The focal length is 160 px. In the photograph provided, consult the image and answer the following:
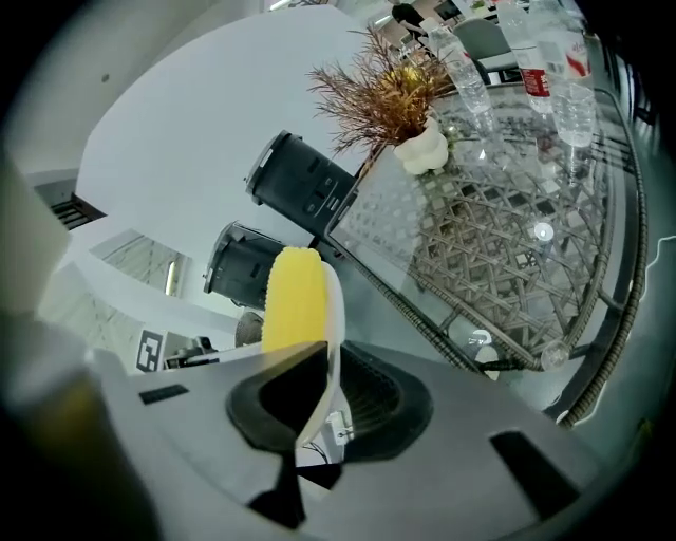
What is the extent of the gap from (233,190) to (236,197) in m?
0.072

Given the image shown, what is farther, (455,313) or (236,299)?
(236,299)

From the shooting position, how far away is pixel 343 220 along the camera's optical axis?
46.8cm

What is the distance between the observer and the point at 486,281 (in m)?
0.153

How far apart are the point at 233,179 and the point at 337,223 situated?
63.69 inches

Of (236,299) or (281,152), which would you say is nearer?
(281,152)

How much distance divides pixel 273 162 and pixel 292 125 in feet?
3.141

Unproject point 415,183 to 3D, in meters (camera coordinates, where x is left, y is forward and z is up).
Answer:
(-0.171, 0.305, 0.185)

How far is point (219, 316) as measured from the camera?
1.252 metres

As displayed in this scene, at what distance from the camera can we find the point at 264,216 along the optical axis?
1.673m

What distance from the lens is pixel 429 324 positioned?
183 mm

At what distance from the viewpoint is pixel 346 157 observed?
1.726 m

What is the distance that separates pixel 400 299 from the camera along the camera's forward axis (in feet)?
0.752

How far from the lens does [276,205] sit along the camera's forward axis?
1128 mm

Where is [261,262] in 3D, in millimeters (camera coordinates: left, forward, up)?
(602, 1197, 44)

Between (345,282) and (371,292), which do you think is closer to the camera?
(371,292)

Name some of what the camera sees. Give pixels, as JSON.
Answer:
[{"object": "table", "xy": [496, 238]}, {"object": "plate", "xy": [332, 328]}]

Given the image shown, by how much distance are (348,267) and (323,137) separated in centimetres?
152.5
